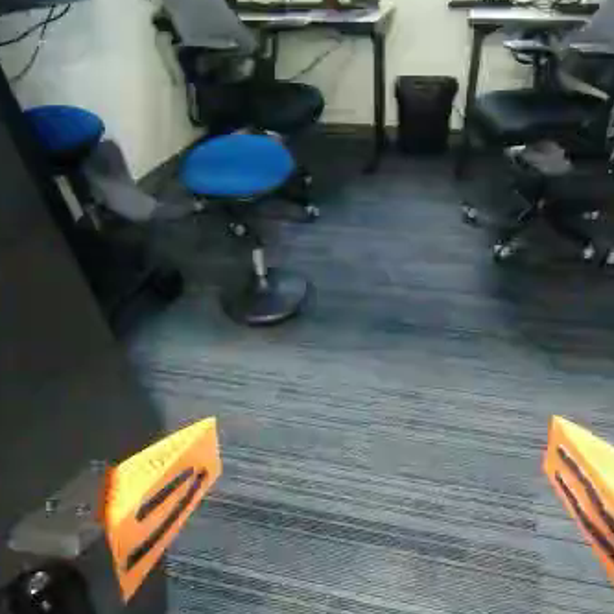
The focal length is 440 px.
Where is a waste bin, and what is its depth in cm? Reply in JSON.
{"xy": [423, 94], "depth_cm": 259.2}
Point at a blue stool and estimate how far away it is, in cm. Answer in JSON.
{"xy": [238, 168], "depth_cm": 127.3}
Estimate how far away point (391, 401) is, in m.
1.323
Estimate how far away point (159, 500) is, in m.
0.145
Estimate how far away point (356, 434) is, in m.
1.241
